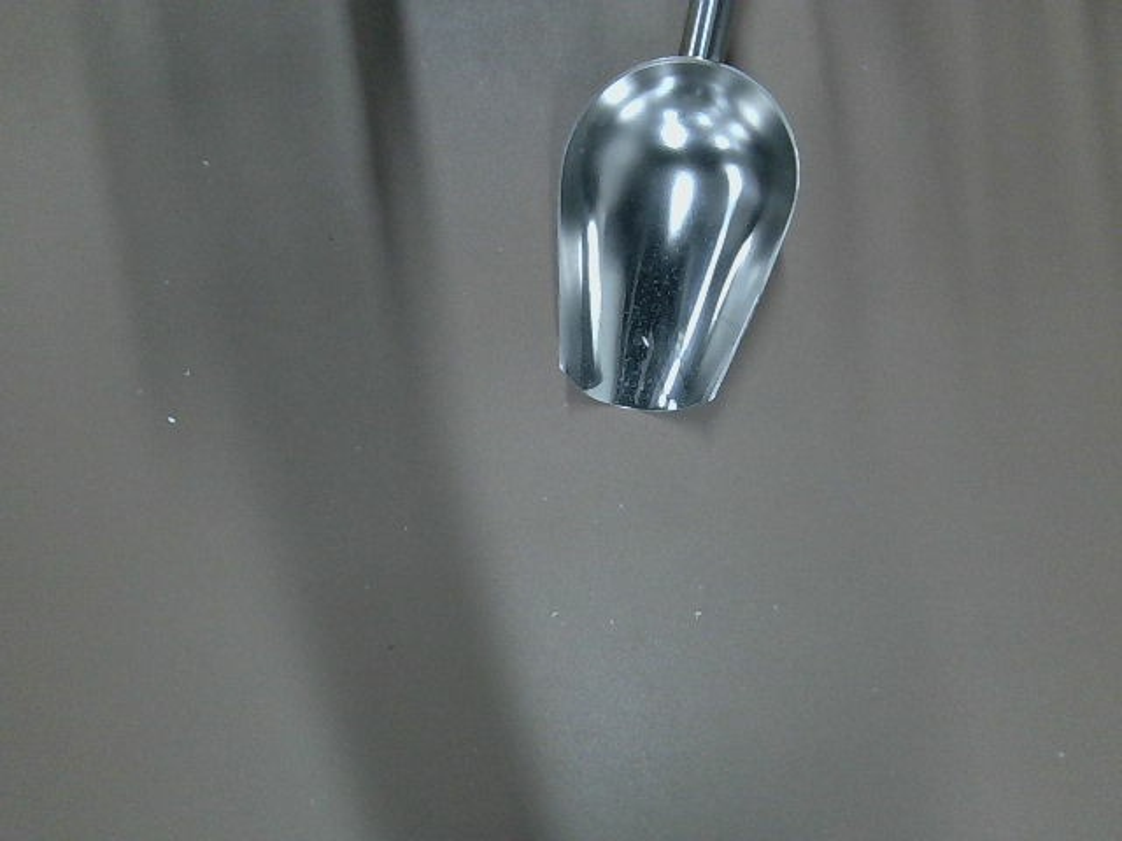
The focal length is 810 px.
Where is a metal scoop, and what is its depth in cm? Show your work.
Location: (679, 174)
Opposite edges: (678, 56), (678, 409)
Apparent size = 409 − 56 = 353 px
Actual size ≈ 14.3 cm
Distance from the camera = focal length × actual size / apparent size = 810 × 14.3 / 353 = 32.8 cm
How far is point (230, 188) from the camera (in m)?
0.365
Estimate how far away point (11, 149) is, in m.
0.364
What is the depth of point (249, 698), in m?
0.385
